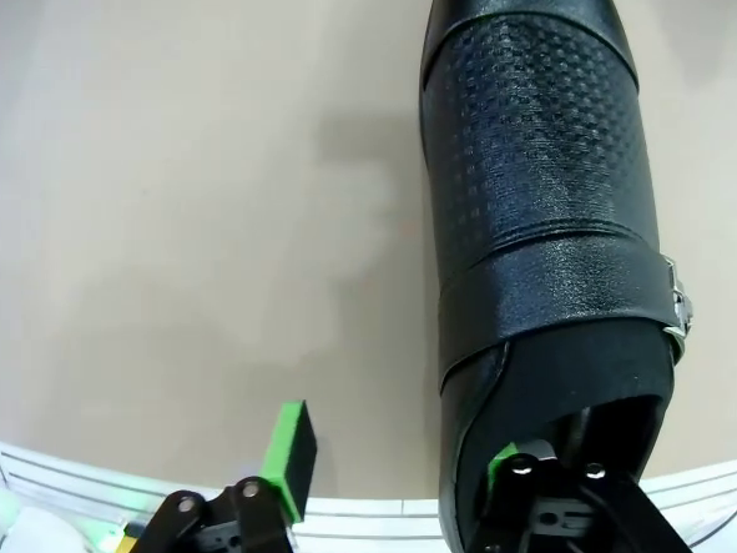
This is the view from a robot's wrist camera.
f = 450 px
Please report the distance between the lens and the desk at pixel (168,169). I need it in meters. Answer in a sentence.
Looking through the camera, the desk at pixel (168,169) is about 0.171 metres away.
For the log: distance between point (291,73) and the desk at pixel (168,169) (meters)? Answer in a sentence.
Measured point to point, point (291,73) and the desk at pixel (168,169) are 0.063 metres apart.
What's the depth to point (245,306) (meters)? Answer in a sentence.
The distance from the camera to point (245,306) comes out to 0.185 metres.
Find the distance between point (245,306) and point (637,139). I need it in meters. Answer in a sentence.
Measured in 3D, the distance from point (245,306) to point (637,139) is 0.160 metres.
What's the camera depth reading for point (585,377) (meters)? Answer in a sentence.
Measured from the camera, point (585,377) is 0.089 metres away.
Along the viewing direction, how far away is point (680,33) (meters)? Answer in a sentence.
Point (680,33) sits 0.153 metres from the camera.
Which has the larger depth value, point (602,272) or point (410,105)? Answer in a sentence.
Of point (602,272) and point (410,105), the camera is farther from point (410,105).
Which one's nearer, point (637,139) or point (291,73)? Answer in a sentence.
Comparing point (637,139) and point (291,73), the smaller distance from the camera belongs to point (637,139).
